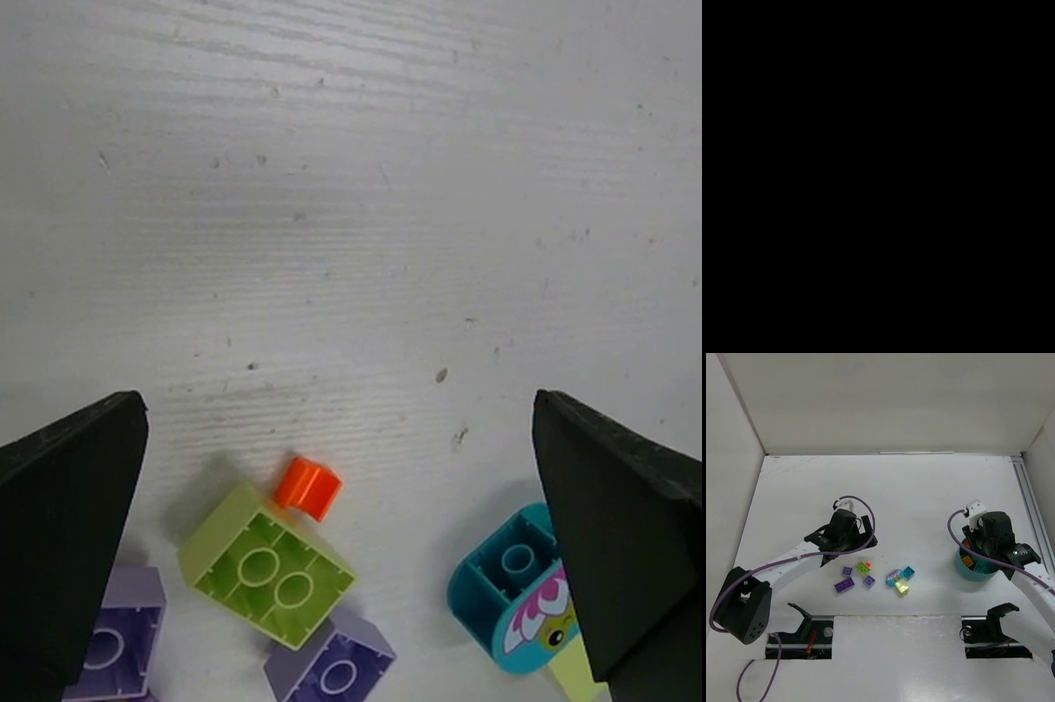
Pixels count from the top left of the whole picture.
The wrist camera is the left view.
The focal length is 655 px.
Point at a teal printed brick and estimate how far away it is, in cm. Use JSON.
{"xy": [514, 584], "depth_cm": 24.9}
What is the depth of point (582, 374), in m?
0.263
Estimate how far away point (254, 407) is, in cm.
20.8
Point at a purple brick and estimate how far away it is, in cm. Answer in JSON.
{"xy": [330, 673], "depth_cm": 22.6}
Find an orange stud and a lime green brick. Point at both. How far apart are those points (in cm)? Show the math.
Orange stud: pixel (307, 484), depth ≈ 21.9 cm
Lime green brick: pixel (269, 566), depth ≈ 20.1 cm
Gap across the image ≈ 2.4 cm
Depth gap = 21.9 - 20.1 = 1.8 cm
Total distance = √(gap across the image² + depth gap²) = √(2.4² + 1.8²) = 3.0 cm
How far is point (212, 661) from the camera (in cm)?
22.4
